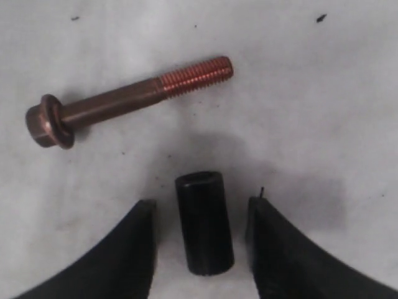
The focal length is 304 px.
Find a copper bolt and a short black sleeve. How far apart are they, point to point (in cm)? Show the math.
Copper bolt: pixel (124, 103), depth ≈ 11.4 cm
Short black sleeve: pixel (205, 224), depth ≈ 11.1 cm
Difference in the image plane ≈ 5.4 cm
Depth difference = 11.4 − 11.1 = 0.3 cm
Total distance = √(difference in the image plane² + depth difference²) = √(5.4² + 0.3²) = 5.4 cm
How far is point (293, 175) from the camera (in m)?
0.127
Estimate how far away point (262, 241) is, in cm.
9.8
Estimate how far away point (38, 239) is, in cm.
12.6
